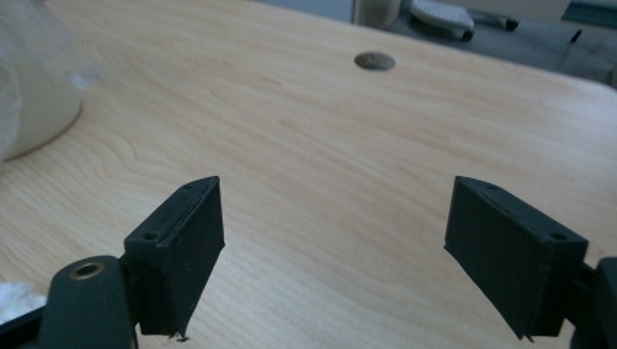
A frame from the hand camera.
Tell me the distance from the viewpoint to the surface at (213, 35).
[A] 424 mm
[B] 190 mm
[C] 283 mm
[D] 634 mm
A
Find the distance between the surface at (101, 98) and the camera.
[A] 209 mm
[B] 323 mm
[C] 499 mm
B
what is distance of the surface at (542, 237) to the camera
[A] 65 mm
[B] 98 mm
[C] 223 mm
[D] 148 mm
A
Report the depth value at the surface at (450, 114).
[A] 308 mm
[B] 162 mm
A
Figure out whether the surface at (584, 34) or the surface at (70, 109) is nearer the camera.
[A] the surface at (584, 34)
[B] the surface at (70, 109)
B
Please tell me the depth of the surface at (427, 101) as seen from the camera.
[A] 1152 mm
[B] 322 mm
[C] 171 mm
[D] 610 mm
B
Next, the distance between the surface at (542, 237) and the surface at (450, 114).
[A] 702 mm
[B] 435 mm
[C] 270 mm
C
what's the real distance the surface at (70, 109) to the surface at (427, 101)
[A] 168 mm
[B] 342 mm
B
